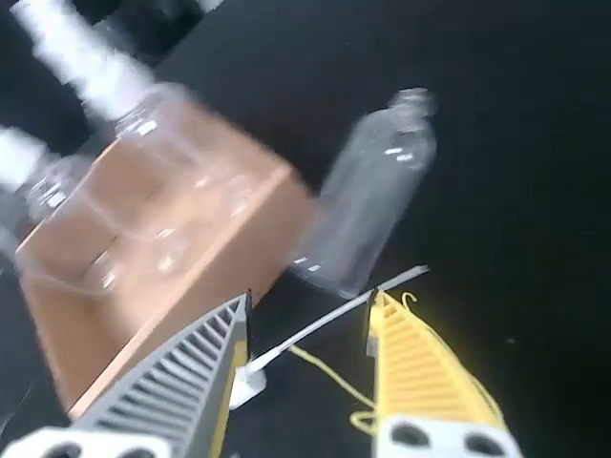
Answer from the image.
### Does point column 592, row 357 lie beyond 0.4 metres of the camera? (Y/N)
N

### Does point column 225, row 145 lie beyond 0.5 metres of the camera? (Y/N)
N

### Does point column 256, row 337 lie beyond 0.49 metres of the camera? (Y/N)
N

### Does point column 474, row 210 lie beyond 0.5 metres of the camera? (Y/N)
N

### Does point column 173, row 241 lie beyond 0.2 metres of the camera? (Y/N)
Y

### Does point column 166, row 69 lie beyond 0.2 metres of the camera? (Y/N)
Y

